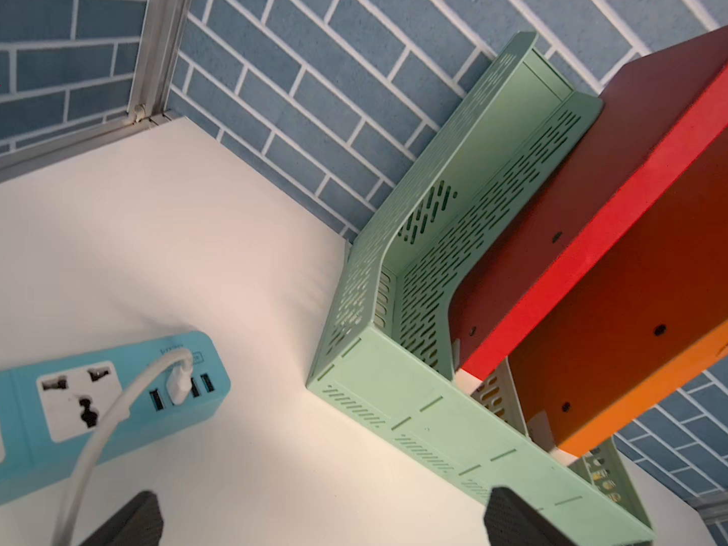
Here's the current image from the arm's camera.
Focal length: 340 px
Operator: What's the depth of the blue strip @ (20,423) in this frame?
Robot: 15.5 cm
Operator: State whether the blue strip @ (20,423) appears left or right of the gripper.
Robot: Left
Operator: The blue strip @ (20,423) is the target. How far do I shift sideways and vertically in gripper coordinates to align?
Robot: Left 13.9 cm, then down 2.8 cm
